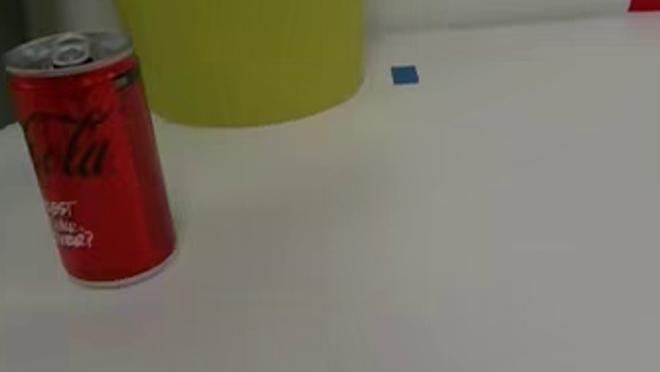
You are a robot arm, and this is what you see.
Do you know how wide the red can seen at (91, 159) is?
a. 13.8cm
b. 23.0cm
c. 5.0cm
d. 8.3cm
c
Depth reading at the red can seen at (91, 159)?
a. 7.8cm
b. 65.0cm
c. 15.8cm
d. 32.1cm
d
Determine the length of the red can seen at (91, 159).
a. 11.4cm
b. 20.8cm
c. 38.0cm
a
